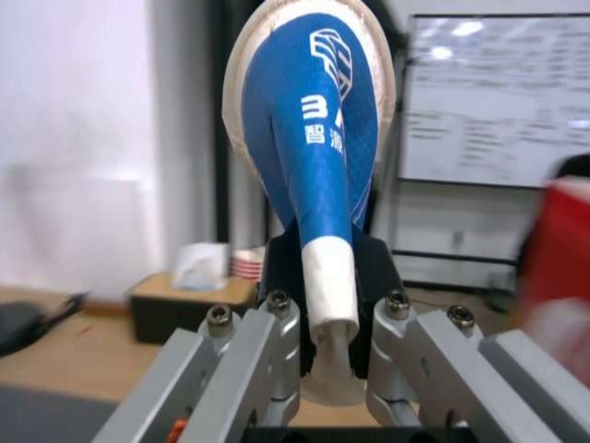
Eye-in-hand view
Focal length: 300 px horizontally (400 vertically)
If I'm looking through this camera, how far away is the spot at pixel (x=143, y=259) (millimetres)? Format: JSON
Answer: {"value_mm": 650}
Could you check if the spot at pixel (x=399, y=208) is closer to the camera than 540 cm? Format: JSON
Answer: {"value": true}
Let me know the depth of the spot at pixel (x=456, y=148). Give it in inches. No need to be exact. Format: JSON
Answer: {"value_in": 87}
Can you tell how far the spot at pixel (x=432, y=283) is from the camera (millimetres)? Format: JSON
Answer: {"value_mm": 2597}
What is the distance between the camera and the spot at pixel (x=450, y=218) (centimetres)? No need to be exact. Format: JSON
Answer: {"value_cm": 247}
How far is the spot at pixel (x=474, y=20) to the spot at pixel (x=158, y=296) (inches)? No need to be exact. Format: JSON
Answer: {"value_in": 95}
